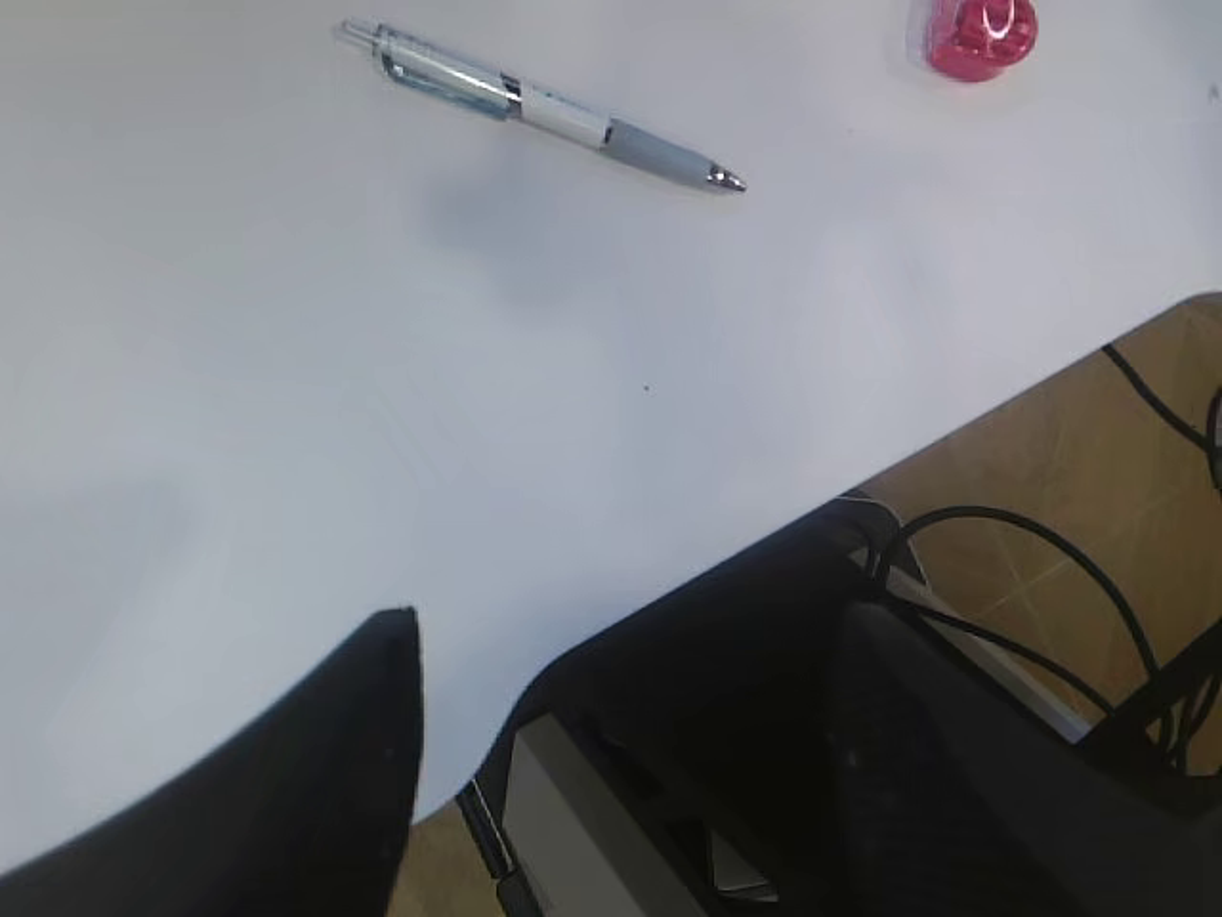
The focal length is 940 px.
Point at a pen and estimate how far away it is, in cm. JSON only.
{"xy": [417, 65], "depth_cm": 32.2}
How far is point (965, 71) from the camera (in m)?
0.375
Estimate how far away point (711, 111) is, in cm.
35.3
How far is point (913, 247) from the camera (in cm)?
37.1
